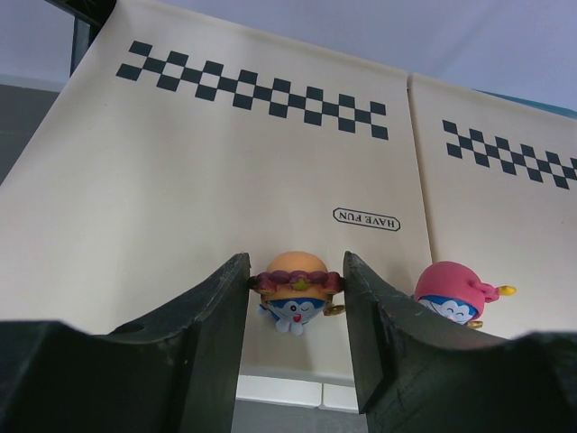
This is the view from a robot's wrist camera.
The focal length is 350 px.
camera range to the toy near (x=297, y=288) ... 5.4 inches
